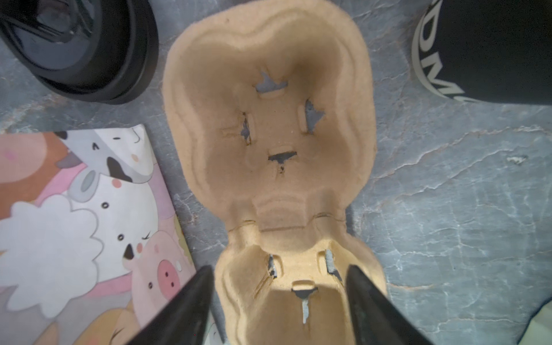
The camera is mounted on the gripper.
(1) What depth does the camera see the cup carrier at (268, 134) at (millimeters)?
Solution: ~140 millimeters
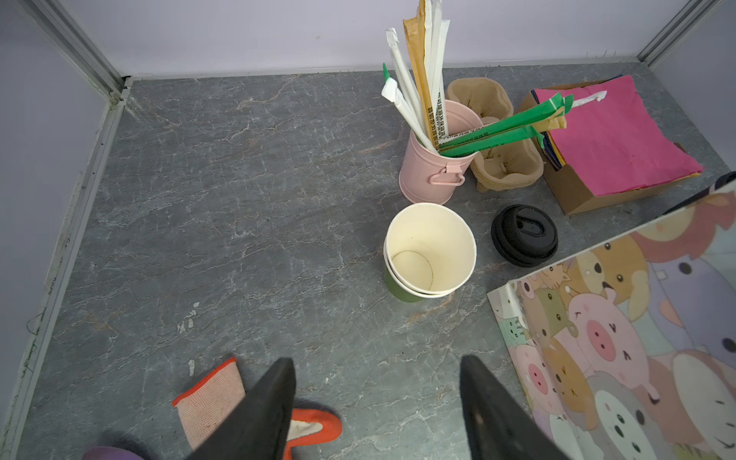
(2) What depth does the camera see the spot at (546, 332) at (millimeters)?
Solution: ~268 millimeters
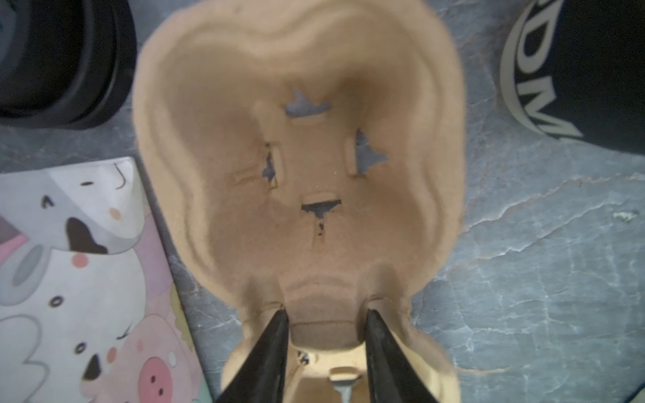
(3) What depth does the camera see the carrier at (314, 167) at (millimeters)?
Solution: ~113 millimeters
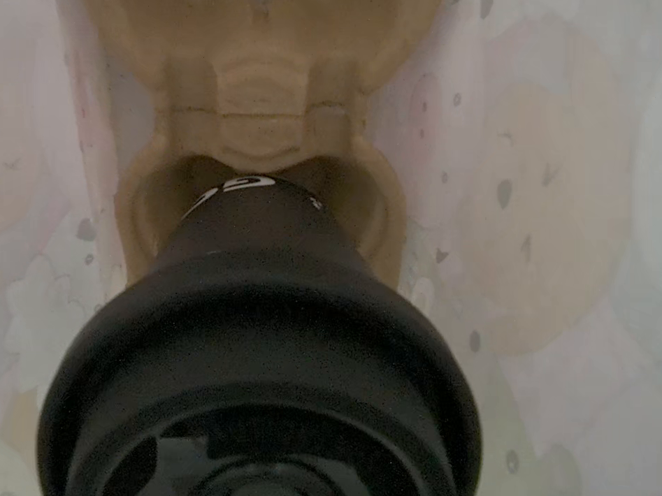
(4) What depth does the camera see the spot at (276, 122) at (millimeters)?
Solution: ~137 millimeters
